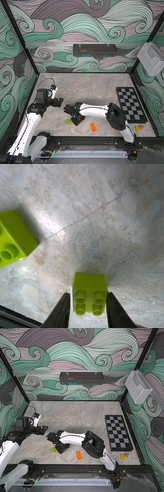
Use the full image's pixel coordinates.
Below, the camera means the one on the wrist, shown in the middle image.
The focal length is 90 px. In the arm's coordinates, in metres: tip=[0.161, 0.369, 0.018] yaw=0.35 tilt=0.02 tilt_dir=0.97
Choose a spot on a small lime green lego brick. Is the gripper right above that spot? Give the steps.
Small lime green lego brick: at (89, 283)
Where the gripper would land: (87, 297)
Error right in the picture ≈ 0.002 m
Error up in the picture ≈ 0.018 m
Picture right, in the arm's axes = (cos(yaw), sin(yaw)) = (cos(0.35), sin(0.35)) = (0.939, 0.343)
Picture up, in the arm's axes = (-sin(yaw), cos(yaw)) = (-0.343, 0.939)
Move = error right × picture right + error up × picture up = 0.002 × (0.939, 0.343) + 0.018 × (-0.343, 0.939) = (-0.004, 0.018) m
Target = tip + move = (0.161, 0.369) + (-0.004, 0.018) = (0.157, 0.387) m
Length of the move = √((-0.004)² + 0.018²) = 0.018 m
Lined up (within 0.02 m)? 0.018 < 0.02, so yes
